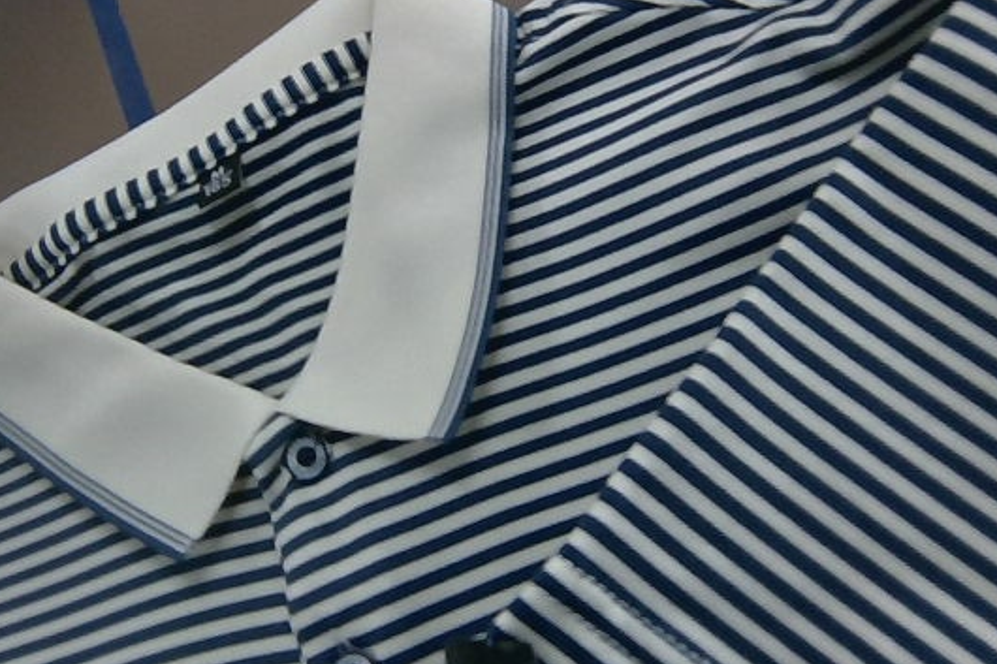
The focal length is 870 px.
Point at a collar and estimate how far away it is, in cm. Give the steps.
Position in the image: (143, 433)
Edge pixels: (20, 450), (508, 132)
Size in pixels = sqrt((508 - 20)^2 + (450 - 132)^2) = 582 px
Real size: about 16.1 cm
Depth = focal length * real size / size in pixels = 870 * 16.1 / 582 = 24.1 cm
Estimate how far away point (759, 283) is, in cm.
18.6
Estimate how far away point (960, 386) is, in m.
0.17
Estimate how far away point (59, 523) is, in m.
0.24
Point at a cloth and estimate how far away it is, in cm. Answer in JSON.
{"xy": [570, 324], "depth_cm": 21.0}
